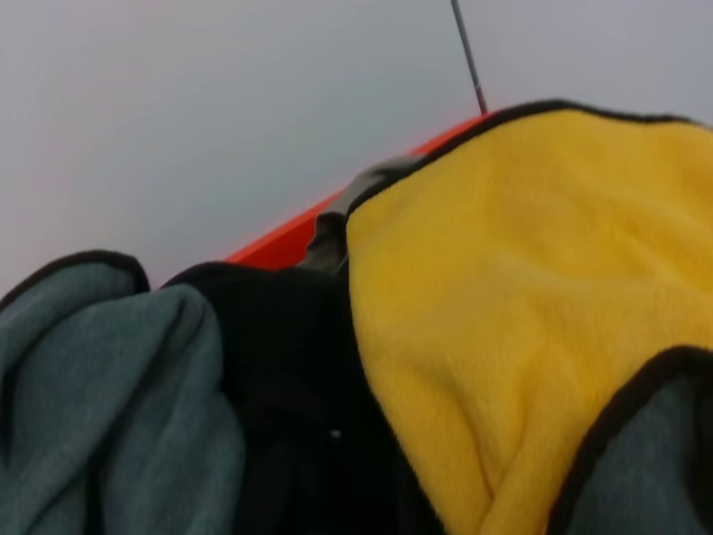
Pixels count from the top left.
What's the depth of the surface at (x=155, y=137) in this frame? 304 millimeters
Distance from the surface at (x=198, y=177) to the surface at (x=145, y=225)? 32 millimeters
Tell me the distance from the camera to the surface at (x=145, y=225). 306 millimeters
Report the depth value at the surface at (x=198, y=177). 311 millimeters
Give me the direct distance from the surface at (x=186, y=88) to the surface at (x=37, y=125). 64 millimeters
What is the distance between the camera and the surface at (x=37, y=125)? 291 millimeters
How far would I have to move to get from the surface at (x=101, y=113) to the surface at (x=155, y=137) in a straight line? 24 millimeters
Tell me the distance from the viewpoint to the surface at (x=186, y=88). 306 millimeters
